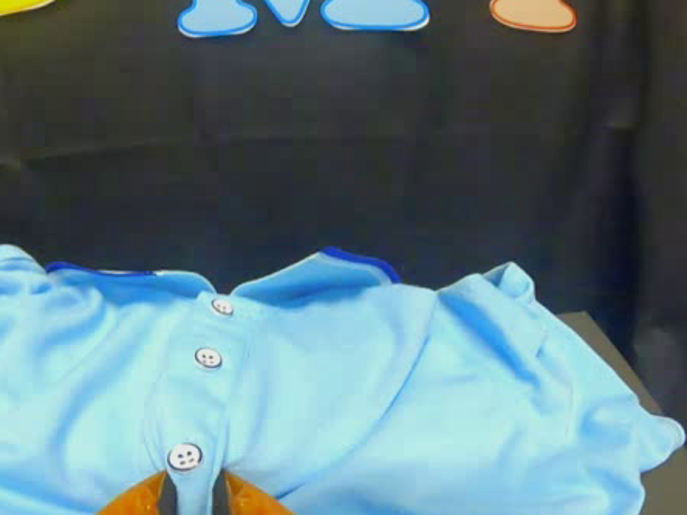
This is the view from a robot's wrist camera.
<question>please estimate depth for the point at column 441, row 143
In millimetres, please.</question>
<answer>Roughly 742 mm.</answer>
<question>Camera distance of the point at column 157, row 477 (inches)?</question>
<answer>Roughly 4.9 in.</answer>
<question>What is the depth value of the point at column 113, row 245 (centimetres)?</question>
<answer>Its depth is about 74.3 cm.</answer>
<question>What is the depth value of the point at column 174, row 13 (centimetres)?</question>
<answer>Maybe 61.7 cm.</answer>
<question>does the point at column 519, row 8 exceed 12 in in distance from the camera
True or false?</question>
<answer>true</answer>
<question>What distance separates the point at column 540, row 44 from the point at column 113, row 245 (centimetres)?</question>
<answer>Approximately 76.8 cm.</answer>
